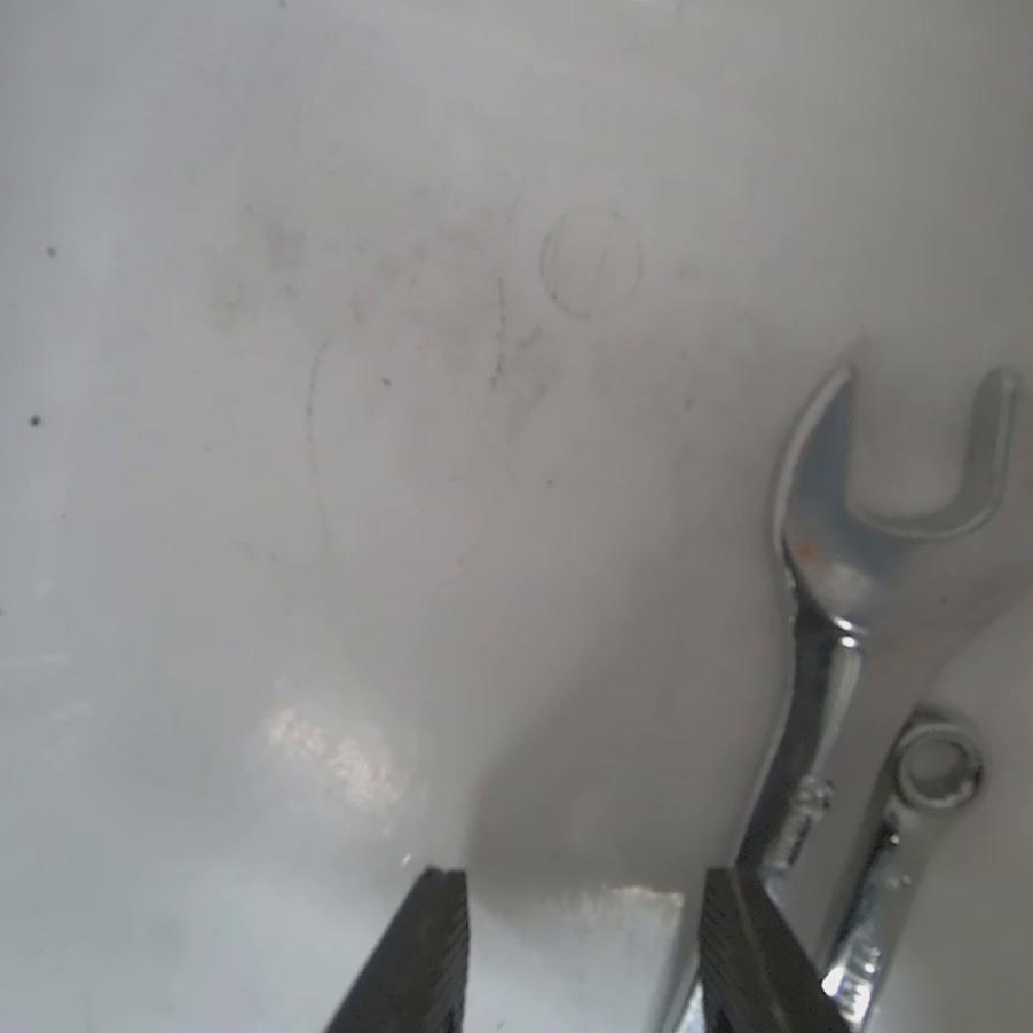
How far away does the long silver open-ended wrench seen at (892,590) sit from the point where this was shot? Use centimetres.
9.8 cm
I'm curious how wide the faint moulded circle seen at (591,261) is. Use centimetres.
1.2 cm
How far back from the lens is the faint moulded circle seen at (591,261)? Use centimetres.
8.9 cm
